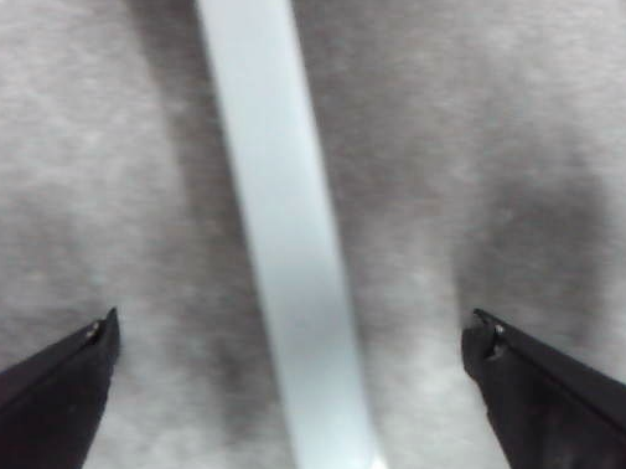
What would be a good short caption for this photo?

Pale strip between dark gripper tips

What's the distance to the point at (229, 195) from the camera position?

13.7 cm

How far apart, point to point, are the point at (401, 266) and the point at (625, 125)?

6.8 cm

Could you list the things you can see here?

A long pale strip, a mottled grey surface and two dark gripper fingertips.

depth from camera for the point at (343, 464)

13.4 cm

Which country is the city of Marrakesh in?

Marrakesh is in Morocco.

how much farther is the point at (625, 125) compared to the point at (278, 230)

2.0 cm

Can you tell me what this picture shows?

It's a blurry close-up of a long, pale, smooth strip lying on a mottled grey surface, with two dark gripper fingers at the lower corners.

